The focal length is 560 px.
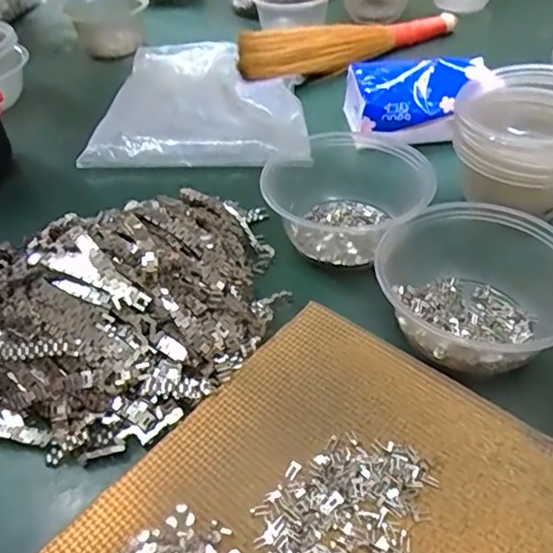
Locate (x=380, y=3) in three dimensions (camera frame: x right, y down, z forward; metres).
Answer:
(0.150, -0.393, 0.802)

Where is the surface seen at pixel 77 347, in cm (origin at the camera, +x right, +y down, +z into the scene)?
(-12.7, 4.5, 35.7)

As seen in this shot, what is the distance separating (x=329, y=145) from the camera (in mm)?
561

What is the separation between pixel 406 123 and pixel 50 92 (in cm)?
46.7

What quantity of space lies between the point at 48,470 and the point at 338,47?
1.855 ft

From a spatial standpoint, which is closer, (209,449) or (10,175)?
(209,449)

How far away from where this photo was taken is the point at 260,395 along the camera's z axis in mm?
365

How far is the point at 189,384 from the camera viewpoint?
36.3 cm

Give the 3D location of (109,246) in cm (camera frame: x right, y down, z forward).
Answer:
(-11.5, -2.1, 38.4)

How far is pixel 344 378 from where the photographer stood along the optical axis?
372 millimetres

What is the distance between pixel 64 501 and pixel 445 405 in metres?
0.24

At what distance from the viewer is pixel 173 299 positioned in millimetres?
375

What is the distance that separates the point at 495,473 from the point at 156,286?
0.783 feet

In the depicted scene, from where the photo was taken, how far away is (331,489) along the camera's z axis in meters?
0.31

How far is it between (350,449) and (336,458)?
0.01 meters

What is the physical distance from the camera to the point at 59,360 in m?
0.36

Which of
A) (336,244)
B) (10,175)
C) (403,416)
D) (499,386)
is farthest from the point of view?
(10,175)

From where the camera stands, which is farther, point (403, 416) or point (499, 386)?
point (499, 386)

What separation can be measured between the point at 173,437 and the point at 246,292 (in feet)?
0.41

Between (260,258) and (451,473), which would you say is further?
(260,258)

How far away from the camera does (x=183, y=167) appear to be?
1.831ft

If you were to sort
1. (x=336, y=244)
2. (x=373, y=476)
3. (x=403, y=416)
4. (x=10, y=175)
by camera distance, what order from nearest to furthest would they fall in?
(x=373, y=476)
(x=403, y=416)
(x=336, y=244)
(x=10, y=175)

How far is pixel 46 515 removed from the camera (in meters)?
0.32
